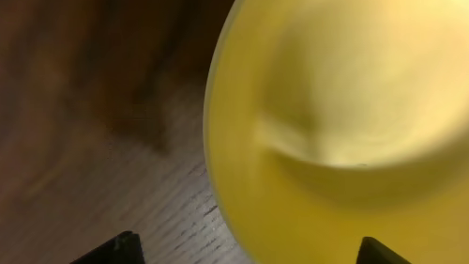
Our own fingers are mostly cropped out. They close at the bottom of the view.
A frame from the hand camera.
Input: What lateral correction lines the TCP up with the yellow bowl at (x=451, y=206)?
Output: 80 millimeters to the right.
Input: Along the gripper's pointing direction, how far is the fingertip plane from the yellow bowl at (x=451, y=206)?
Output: 26 millimeters.
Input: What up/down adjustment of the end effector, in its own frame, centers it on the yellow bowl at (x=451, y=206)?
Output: 2 millimeters up.
